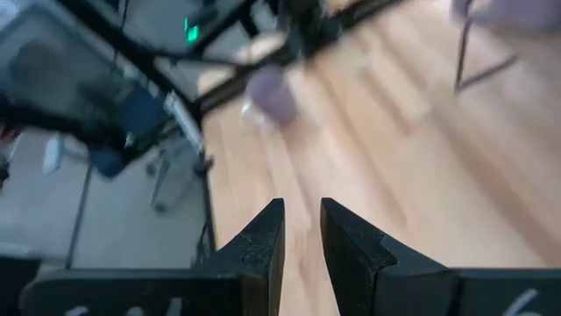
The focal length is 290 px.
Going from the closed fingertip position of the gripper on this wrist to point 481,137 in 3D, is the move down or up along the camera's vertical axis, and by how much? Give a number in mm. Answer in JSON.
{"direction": "up", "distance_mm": 54}

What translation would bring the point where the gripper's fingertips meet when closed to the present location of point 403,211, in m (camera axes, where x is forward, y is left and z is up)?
(0.324, -0.181, -0.061)

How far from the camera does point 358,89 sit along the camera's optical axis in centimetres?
58.8

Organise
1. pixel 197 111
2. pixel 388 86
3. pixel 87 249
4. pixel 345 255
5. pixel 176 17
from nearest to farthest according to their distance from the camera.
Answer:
pixel 345 255, pixel 388 86, pixel 197 111, pixel 176 17, pixel 87 249

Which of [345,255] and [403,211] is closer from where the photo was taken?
[345,255]

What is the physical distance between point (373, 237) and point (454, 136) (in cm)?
46.4

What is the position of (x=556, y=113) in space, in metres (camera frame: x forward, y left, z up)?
(0.404, -0.399, 0.067)

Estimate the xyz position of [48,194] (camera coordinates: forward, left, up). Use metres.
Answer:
(2.696, 2.199, -0.327)

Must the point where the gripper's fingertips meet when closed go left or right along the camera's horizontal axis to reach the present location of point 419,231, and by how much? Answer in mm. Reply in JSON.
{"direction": "right", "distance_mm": 195}

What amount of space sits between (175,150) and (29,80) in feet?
2.714

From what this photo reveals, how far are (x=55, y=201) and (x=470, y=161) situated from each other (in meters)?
3.187

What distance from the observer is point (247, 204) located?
574 millimetres

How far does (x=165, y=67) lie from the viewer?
26.65 inches

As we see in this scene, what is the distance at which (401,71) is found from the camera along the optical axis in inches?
22.03

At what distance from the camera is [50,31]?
56.93 inches

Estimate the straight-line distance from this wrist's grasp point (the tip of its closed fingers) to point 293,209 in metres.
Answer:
0.419

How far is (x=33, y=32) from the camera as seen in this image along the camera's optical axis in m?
1.413

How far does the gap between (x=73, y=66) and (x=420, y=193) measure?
182.7cm

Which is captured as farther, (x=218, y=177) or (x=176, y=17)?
(x=176, y=17)

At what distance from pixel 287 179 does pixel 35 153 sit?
4005 mm

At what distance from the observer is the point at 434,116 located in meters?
0.485

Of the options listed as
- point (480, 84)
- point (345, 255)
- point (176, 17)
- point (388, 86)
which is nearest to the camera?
point (345, 255)

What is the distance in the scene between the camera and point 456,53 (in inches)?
20.61

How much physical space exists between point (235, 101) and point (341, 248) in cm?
70.5

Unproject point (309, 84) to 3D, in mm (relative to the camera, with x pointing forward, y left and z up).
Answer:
(657, -73, 174)

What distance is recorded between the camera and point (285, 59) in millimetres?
713

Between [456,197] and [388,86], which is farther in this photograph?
[388,86]
